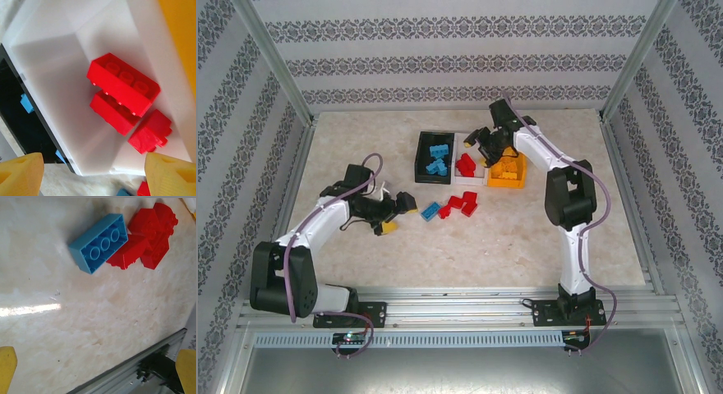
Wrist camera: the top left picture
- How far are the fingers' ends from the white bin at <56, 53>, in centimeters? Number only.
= 11.1
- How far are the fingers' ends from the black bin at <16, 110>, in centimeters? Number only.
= 18.6
